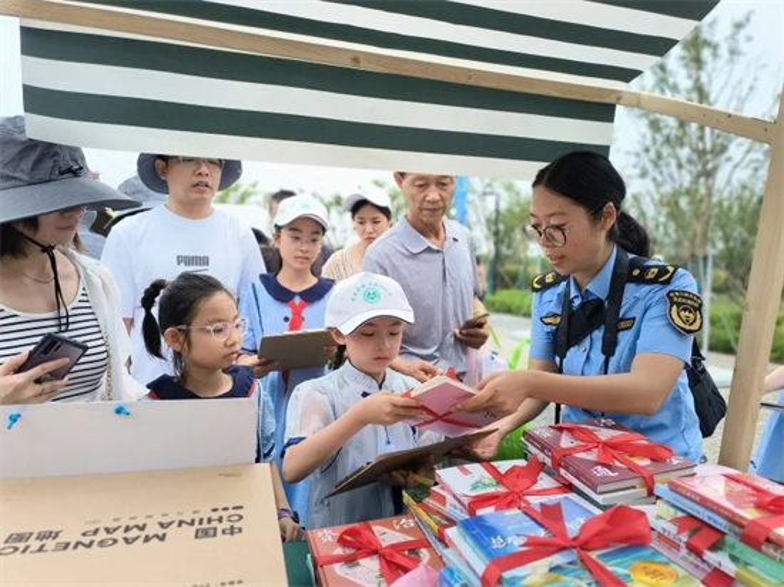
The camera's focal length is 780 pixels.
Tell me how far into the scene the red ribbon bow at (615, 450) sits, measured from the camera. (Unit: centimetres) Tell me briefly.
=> The range from the camera to the red ribbon bow at (615, 450) is 122cm.
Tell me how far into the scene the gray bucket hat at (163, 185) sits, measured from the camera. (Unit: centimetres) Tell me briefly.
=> The range from the camera to the gray bucket hat at (163, 185) is 230cm.
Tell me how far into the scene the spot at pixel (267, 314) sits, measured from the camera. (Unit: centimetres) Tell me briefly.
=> The range from the camera to the spot at pixel (267, 314) is 224cm.
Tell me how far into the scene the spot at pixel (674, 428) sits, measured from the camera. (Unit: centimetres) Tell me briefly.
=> The range from the camera to the spot at pixel (674, 428) is 148cm.
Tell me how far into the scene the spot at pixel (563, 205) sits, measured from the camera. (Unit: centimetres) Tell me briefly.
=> The range from the camera to the spot at pixel (563, 205) is 148cm.
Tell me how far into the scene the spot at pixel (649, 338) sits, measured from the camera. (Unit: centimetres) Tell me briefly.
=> The range from the camera to the spot at pixel (649, 338) is 143cm.
